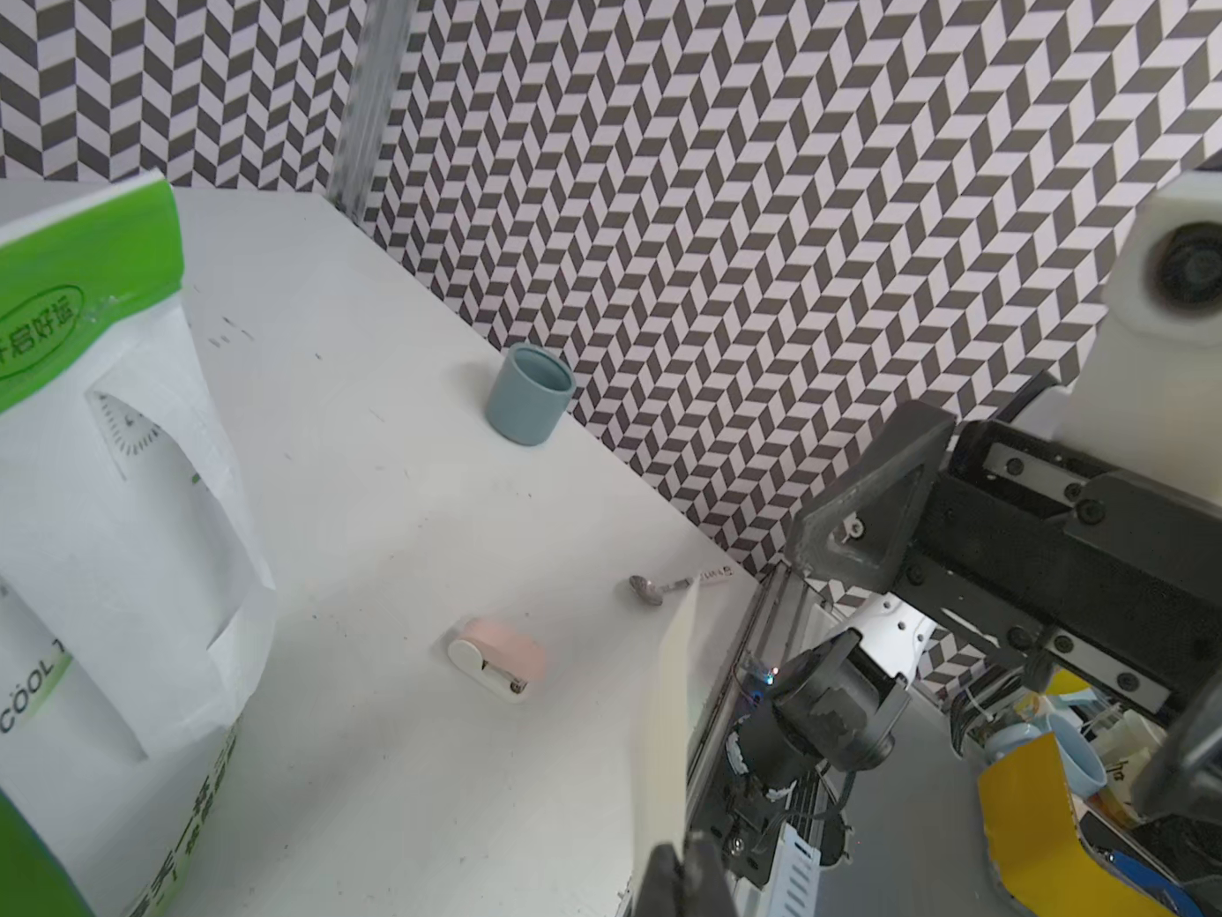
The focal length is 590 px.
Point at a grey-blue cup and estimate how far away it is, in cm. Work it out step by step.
Pixel: (533, 388)
Opposite edges: (509, 438), (549, 352)
Apparent size = sqrt((549 - 509)**2 + (438 - 352)**2) = 95 px
True size ~ 10.2 cm
Depth = focal length * true size / apparent size = 590 * 10.2 / 95 = 63.3 cm
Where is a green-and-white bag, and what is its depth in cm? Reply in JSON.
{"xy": [16, 579], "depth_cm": 13.7}
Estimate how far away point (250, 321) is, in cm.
53.1
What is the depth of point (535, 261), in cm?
74.0
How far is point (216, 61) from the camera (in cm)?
56.4
